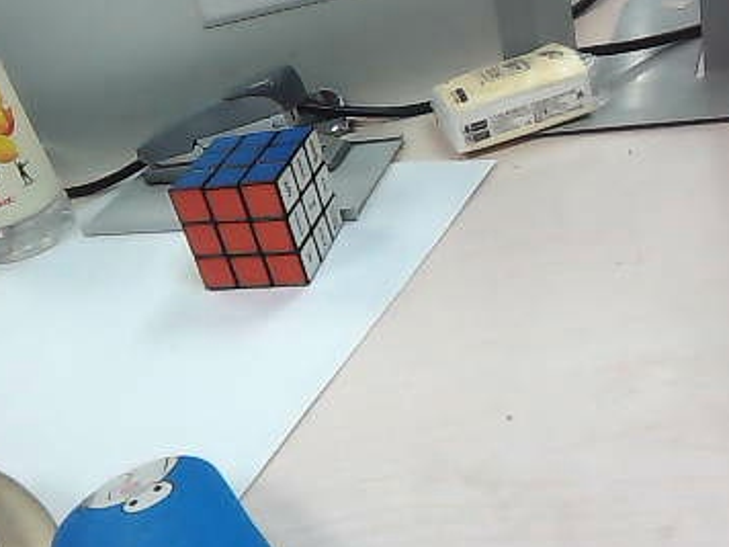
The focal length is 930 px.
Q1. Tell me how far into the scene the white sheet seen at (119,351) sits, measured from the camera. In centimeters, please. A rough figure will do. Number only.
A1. 43

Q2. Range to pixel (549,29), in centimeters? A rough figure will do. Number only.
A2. 55

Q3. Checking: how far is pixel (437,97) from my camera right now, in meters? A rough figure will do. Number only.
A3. 0.53

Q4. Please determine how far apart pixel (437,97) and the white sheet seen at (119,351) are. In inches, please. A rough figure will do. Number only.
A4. 9

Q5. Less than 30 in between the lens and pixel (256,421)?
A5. Yes

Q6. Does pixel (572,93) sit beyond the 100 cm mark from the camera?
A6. No

